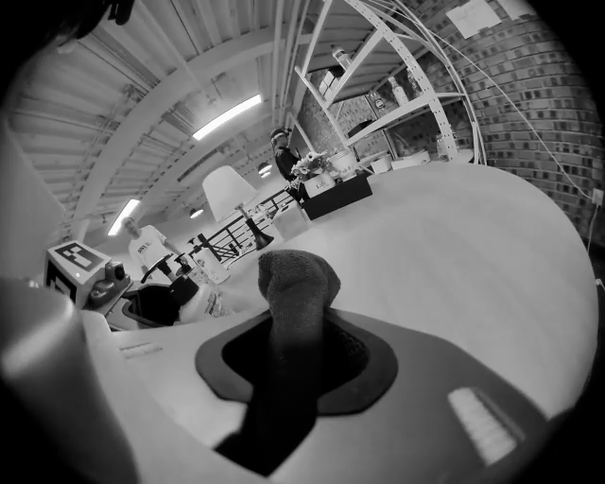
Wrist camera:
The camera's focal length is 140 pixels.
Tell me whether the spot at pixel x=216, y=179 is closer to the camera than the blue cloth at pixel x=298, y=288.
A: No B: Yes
A
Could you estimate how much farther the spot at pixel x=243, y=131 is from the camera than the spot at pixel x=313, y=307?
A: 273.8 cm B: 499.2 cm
A
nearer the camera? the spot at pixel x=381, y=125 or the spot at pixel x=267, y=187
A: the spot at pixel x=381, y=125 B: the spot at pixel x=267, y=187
A
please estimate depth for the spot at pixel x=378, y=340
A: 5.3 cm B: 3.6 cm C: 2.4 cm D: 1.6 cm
A
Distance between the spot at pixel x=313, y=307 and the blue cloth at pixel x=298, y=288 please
1.4 cm
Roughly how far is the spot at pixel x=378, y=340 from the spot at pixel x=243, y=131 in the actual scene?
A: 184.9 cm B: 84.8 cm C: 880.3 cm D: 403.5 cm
D
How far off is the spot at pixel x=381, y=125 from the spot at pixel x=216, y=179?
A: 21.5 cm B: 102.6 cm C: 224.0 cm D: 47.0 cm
B
